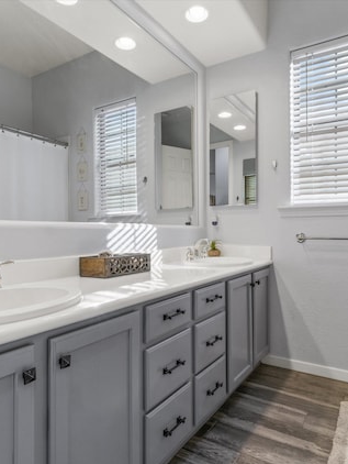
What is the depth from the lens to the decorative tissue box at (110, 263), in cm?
159.7
